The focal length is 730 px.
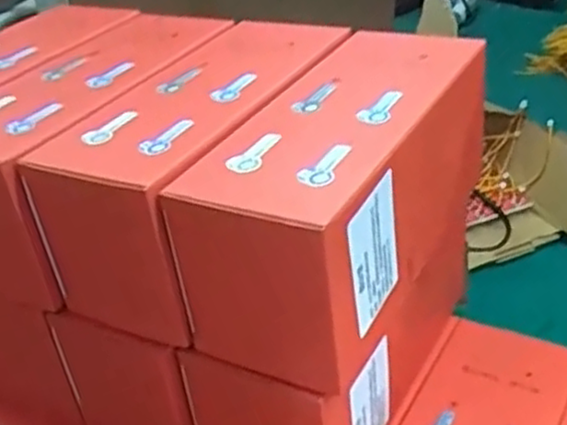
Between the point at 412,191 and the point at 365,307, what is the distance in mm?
57

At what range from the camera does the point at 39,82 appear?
1.314 ft

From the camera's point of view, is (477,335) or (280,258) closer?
(280,258)

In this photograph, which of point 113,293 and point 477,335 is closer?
point 113,293

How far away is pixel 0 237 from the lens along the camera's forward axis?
1.199 feet

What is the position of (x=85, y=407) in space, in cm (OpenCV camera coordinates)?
(-10.8, 10.7, 40.0)

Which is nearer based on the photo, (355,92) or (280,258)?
(280,258)

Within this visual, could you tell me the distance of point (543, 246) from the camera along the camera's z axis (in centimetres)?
62.8

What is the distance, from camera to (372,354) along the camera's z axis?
33.6 cm

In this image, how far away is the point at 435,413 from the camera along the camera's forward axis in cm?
38.9

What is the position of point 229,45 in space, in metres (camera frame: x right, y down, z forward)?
(-0.031, -0.095, 0.416)

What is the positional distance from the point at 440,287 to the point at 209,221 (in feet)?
0.559

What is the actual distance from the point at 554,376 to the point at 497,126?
336 mm

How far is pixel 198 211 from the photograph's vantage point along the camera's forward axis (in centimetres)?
28.8

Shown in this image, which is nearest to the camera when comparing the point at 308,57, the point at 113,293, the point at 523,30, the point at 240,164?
the point at 240,164

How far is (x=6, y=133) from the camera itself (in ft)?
1.136

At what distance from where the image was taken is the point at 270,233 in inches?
10.66

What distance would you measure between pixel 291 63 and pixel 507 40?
71.1 cm

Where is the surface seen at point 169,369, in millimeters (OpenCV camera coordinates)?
(-54, 74, 345)

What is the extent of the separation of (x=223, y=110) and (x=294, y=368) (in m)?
0.120

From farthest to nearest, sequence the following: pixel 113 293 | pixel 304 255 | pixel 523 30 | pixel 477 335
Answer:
pixel 523 30
pixel 477 335
pixel 113 293
pixel 304 255

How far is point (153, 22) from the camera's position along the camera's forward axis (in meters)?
0.454

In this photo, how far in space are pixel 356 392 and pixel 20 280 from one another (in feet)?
0.590
